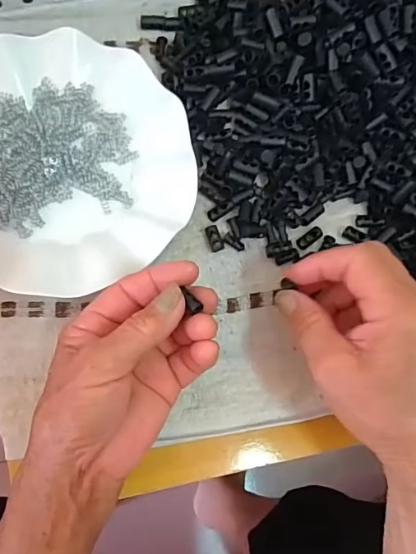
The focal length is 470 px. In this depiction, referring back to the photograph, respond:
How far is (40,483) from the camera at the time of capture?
0.230m

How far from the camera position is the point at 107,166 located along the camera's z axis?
0.337 metres

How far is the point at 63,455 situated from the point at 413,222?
0.934ft

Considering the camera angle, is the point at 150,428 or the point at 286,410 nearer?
the point at 150,428

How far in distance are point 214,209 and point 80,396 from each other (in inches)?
6.95

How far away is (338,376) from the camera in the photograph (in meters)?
0.265

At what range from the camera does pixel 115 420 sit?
237mm

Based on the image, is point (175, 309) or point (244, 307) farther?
point (244, 307)

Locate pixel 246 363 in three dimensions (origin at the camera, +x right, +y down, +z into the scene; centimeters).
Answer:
(2.5, 6.2, 32.9)

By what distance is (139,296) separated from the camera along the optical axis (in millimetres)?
273

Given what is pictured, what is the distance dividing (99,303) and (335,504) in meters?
0.364

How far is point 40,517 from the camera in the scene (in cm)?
22.9

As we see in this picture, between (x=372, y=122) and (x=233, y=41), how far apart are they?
0.378 feet

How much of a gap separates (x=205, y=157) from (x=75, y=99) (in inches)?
4.01

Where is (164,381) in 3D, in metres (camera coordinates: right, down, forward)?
(-0.027, 0.064, 0.277)

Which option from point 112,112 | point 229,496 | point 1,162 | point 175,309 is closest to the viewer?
point 175,309

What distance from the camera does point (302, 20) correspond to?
34.3 centimetres

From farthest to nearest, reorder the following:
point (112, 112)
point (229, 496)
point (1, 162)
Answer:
point (229, 496)
point (112, 112)
point (1, 162)

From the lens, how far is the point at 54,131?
330 millimetres

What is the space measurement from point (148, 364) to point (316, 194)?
0.605 ft

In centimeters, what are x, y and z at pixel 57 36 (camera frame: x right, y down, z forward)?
(-10.8, -16.7, 33.7)

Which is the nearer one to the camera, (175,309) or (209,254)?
(175,309)

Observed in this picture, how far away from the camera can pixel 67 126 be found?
0.334 m
